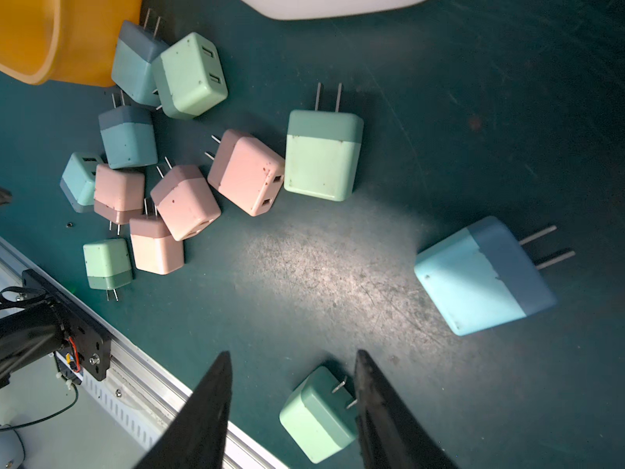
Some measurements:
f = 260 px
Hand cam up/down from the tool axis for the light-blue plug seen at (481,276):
up
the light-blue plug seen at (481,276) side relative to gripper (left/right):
right
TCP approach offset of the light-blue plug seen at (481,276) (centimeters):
4.1
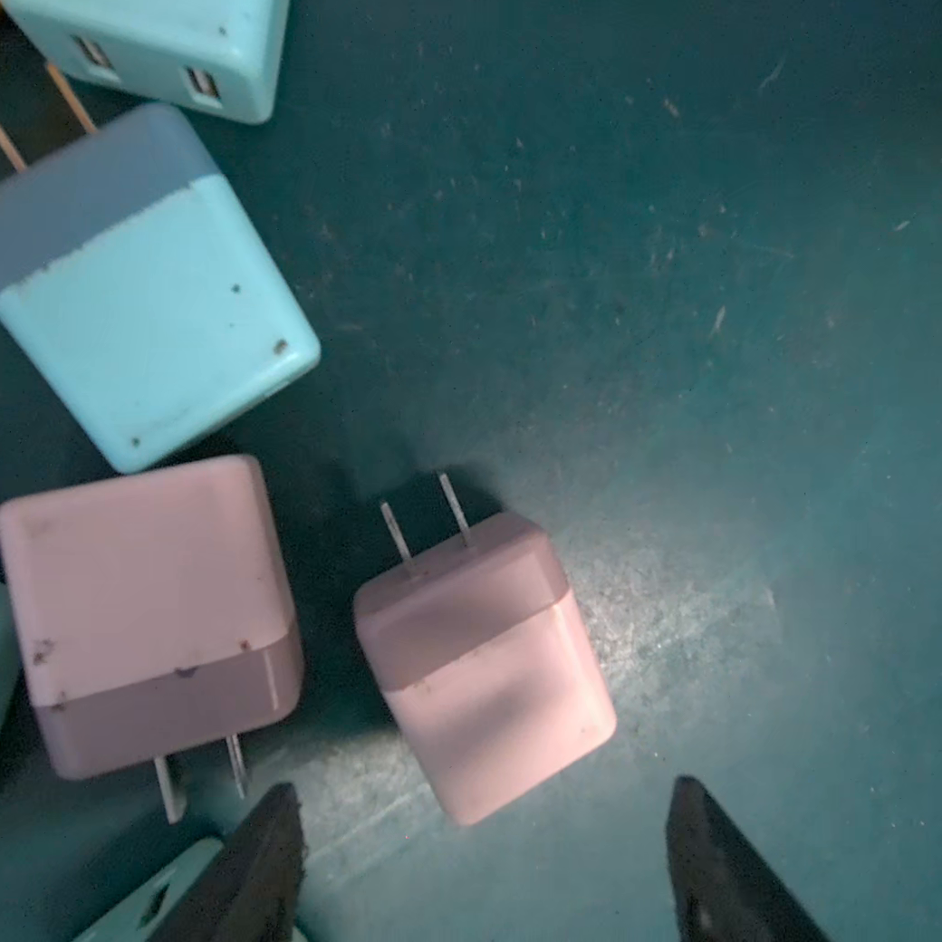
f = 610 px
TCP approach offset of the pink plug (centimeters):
2.1
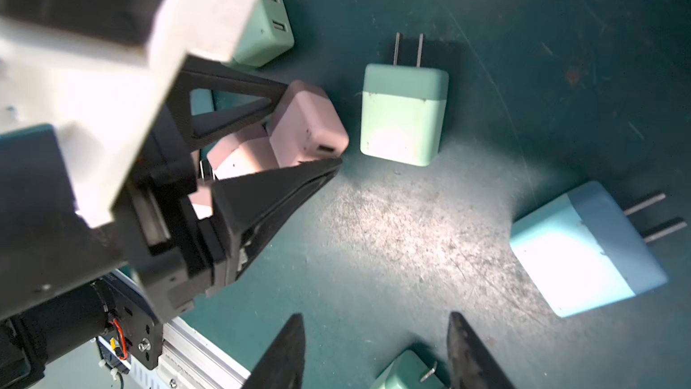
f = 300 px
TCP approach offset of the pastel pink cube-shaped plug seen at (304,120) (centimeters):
10.4
